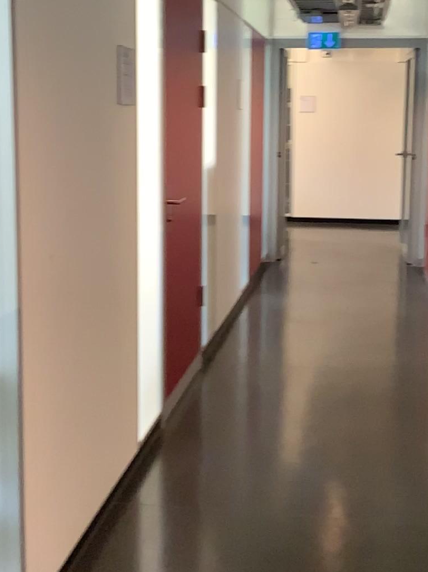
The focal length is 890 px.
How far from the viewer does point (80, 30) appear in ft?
9.07

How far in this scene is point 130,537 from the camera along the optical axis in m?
3.14

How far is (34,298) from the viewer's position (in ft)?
8.20

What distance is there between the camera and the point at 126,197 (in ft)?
11.4

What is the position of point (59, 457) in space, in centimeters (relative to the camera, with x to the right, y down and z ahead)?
(-47, 52, 276)

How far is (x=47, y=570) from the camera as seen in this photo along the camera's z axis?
2.69m

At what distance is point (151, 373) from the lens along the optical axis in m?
4.01

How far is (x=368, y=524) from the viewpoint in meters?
3.23

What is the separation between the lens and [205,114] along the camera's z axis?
4926 millimetres

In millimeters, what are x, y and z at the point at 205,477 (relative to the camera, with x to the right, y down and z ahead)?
(-32, 766, 3637)

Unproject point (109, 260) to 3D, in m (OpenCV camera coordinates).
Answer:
(-0.39, -0.09, 3.31)

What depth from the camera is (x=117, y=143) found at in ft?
10.9
